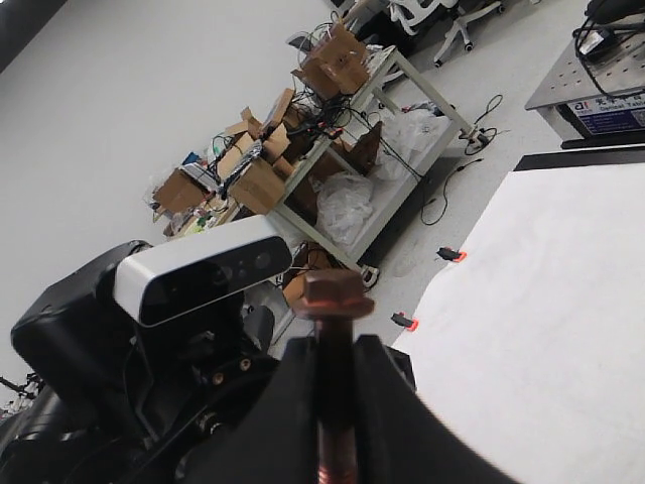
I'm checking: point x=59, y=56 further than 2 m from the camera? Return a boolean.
true

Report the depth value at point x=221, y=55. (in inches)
about 150.7 in

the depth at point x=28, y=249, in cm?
about 352.3 cm

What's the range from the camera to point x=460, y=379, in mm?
about 576 mm

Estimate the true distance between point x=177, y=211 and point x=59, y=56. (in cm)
about 143.5 cm

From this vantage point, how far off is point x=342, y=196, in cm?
about 267.6 cm

